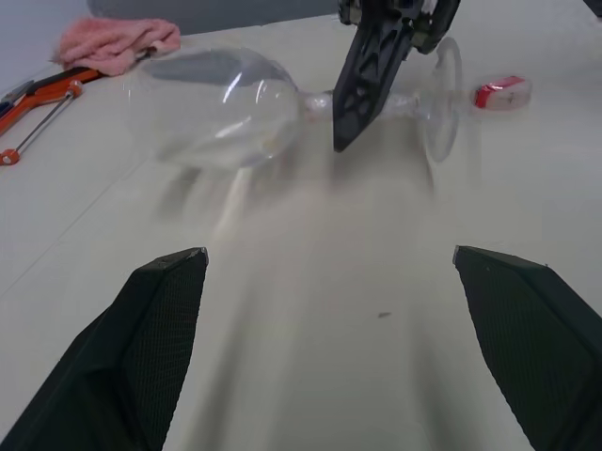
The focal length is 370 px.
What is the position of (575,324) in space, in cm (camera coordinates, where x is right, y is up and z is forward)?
(4.6, -1.6, 6.2)

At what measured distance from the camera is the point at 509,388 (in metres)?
0.077

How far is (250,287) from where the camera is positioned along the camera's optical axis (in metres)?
0.200

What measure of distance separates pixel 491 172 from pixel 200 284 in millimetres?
205

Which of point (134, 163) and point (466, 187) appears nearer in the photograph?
point (466, 187)

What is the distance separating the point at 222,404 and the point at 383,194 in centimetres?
15.1

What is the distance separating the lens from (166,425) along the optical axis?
2.87 inches

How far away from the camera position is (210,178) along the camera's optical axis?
28.7 cm

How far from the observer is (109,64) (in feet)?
1.776

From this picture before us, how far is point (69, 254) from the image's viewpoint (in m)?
0.255

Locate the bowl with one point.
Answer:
(217, 109)

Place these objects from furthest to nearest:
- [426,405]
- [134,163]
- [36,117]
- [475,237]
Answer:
[36,117] → [134,163] → [475,237] → [426,405]

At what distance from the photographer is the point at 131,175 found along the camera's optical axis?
317 mm

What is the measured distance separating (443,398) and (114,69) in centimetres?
60.4

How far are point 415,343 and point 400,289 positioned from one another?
2.9 cm

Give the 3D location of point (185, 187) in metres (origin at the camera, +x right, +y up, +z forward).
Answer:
(-0.088, 0.032, 0.287)

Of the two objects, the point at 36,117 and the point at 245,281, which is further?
the point at 36,117

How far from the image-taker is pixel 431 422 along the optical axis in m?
0.137
